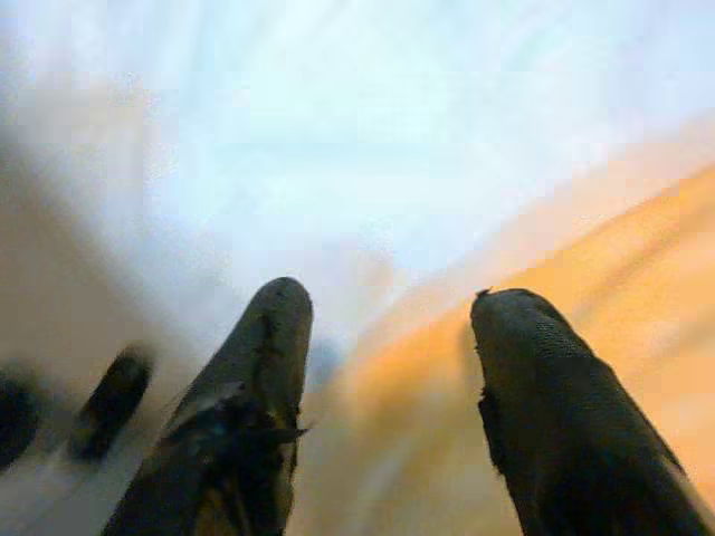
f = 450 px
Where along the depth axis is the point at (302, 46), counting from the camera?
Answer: 18.5 centimeters
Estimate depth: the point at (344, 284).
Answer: 15.6 centimeters
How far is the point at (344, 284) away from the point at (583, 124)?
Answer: 10.9 centimeters
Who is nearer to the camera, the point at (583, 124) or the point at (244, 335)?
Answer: The point at (244, 335)
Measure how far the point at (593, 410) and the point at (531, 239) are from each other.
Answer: 10.2 centimeters
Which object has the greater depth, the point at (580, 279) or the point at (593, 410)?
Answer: The point at (580, 279)
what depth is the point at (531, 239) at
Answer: 15.6 centimeters
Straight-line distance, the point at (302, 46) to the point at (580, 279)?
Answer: 13.9 centimeters
